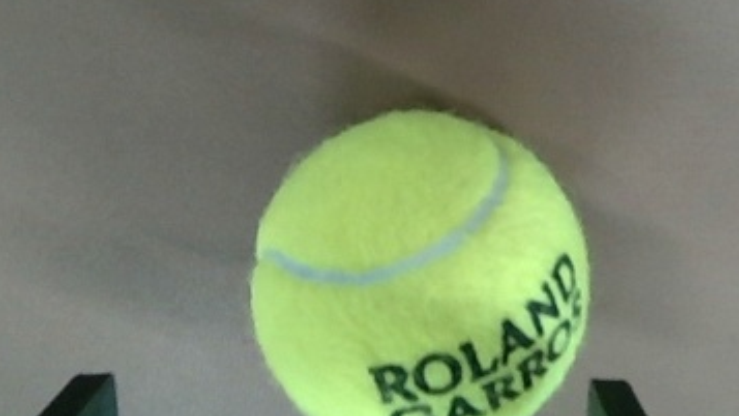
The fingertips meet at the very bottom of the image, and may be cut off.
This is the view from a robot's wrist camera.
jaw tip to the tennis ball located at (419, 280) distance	4.5 cm
